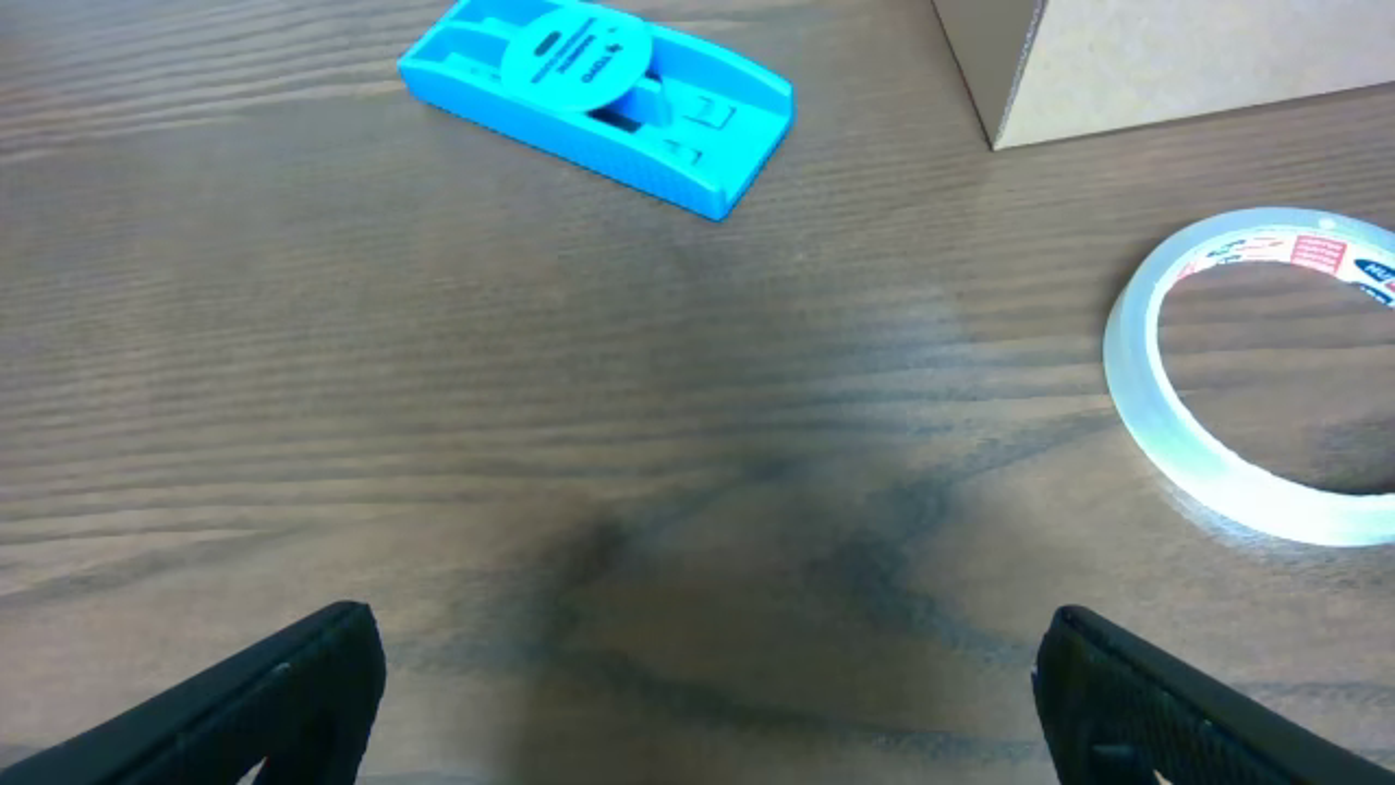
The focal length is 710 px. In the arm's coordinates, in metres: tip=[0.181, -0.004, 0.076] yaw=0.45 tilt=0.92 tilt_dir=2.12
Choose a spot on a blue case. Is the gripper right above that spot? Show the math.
Blue case: pixel (583, 79)
Spot straight below the gripper: (741, 689)
Error right in the image ≈ -0.049 m
Error up in the image ≈ 0.187 m
Image right, in the arm's axes = (cos(yaw), sin(yaw)) = (cos(0.45), sin(0.45)) = (0.900, 0.435)
Image up, in the arm's axes = (-sin(yaw), cos(yaw)) = (-0.435, 0.900)
Move = error right × image right + error up × image up = -0.049 × (0.900, 0.435) + 0.187 × (-0.435, 0.900) = (-0.125, 0.147) m
Goal = tip + move = (0.181, -0.004) + (-0.125, 0.147) = (0.056, 0.143) m
Distance to move = √((-0.125)² + 0.147²) = 0.193 m
Lined up (within 0.02 m)? 0.193 ≥ 0.02, so no
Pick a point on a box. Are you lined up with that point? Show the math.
Box: pixel (1082, 66)
Spot straight below the gripper: (741, 689)
Error right in the image ≈ 0.108 m
Error up in the image ≈ 0.172 m
Image right, in the arm's axes = (cos(yaw), sin(yaw)) = (cos(0.45), sin(0.45)) = (0.900, 0.435)
Image up, in the arm's axes = (-sin(yaw), cos(yaw)) = (-0.435, 0.900)
Move = error right × image right + error up × image up = 0.108 × (0.900, 0.435) + 0.172 × (-0.435, 0.900) = (0.022, 0.202) m
Goal = tip + move = (0.181, -0.004) + (0.022, 0.202) = (0.203, 0.198) m
Distance to move = √(0.022² + 0.202²) = 0.203 m
Lined up (within 0.02 m)? 0.203 ≥ 0.02, so no
